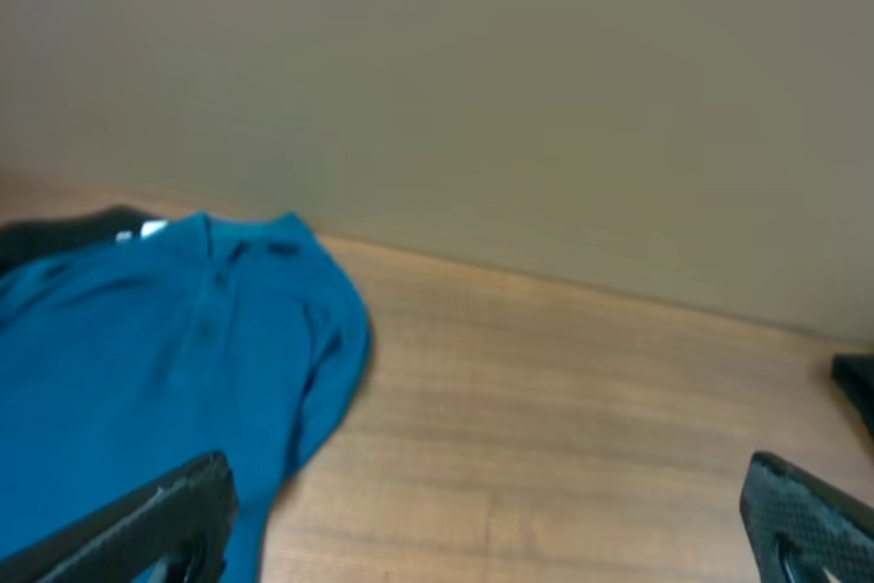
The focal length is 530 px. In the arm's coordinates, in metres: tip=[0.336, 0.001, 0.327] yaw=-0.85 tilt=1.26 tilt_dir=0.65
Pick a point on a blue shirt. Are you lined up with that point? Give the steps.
Blue shirt: pixel (173, 342)
Going straight down, the gripper lands: below the picture
Gap right in the picture ≈ -0.205 m
Gap up in the picture ≈ 0.241 m
Picture right, in the arm's axes = (cos(yaw), sin(yaw)) = (cos(-0.85), sin(-0.85)) = (0.660, -0.751)
Picture up, in the arm's axes = (-sin(yaw), cos(yaw)) = (0.751, 0.660)
Move = gap right * picture right + gap up * picture up = -0.205 * (0.660, -0.751) + 0.241 * (0.751, 0.660) = (0.046, 0.313) m
New position = tip + move = (0.336, 0.001) + (0.046, 0.313) = (0.382, 0.314) m
Distance to move = sqrt(0.046^2 + 0.313^2) = 0.316 m
Lined up (within 0.02 m)? 0.316 >= 0.02, so no
